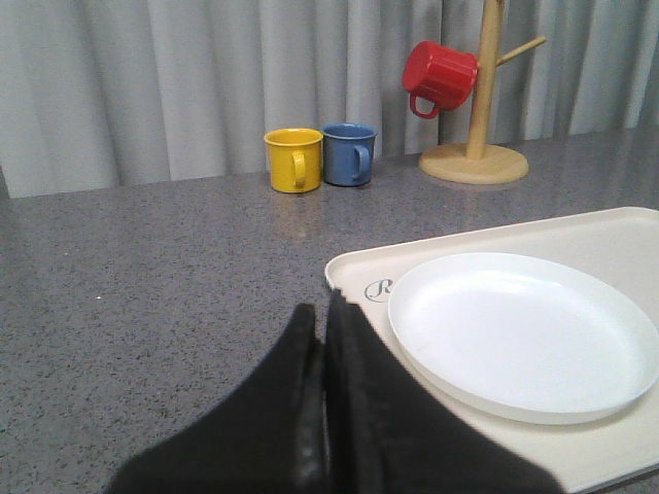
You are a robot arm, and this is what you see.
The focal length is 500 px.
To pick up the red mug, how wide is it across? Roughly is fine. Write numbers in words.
nine centimetres
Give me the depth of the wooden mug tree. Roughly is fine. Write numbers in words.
seventy-one centimetres
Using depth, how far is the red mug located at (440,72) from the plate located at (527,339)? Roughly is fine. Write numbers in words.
thirty-seven centimetres
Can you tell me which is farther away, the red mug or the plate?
the red mug
